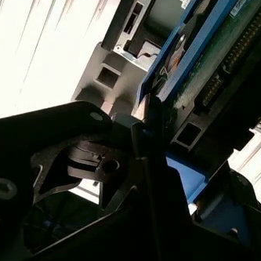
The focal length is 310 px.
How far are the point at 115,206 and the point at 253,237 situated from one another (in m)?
0.04

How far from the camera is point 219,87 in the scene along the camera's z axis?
11.4cm

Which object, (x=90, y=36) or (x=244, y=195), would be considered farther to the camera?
(x=90, y=36)

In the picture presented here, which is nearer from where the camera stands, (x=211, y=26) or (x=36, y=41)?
(x=211, y=26)

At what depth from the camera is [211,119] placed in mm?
117

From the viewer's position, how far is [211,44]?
128 millimetres

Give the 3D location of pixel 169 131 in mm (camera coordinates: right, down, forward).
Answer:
(16, 0, 130)

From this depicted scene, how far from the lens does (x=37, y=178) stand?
9.2 centimetres

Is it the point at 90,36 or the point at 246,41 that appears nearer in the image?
the point at 246,41

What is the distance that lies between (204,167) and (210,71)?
3.8 cm

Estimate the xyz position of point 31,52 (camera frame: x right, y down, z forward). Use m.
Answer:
(-0.143, -0.113, 0.472)

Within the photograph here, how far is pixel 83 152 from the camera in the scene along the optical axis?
0.11m

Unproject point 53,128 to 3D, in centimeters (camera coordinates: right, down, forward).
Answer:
(-2.3, 0.0, 9.5)

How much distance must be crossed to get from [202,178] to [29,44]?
411mm

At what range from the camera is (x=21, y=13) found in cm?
44.6

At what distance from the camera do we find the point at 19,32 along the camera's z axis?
0.46 m

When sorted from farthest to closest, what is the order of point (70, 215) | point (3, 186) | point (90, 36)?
point (70, 215) → point (90, 36) → point (3, 186)

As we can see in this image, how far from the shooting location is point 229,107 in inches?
4.45

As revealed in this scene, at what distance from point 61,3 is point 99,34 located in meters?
0.06

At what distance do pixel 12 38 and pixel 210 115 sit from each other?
0.42 meters

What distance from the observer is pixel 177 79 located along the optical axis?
145 mm

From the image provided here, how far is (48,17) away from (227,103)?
0.39 meters

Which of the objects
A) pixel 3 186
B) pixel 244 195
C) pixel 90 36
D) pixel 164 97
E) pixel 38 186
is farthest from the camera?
pixel 90 36
